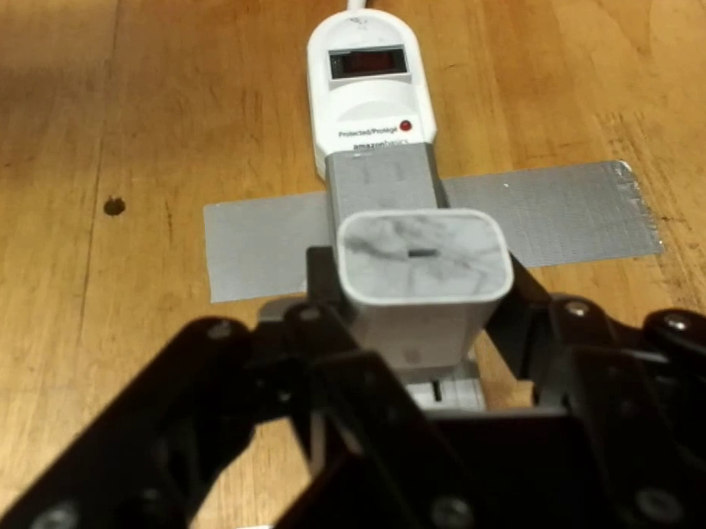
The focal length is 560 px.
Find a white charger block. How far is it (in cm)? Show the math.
Pixel: (424, 258)
Endpoints: (344, 291), (510, 287)
Apparent span = √((510 - 344)² + (291 - 287)²) = 166 px
Physical span ≈ 4.1 cm
Depth = focal length · physical span / apparent span = 560 · 4.1 / 166 = 13.8 cm
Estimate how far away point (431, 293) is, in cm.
13.7
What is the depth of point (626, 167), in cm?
25.0
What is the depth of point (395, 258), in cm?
14.1
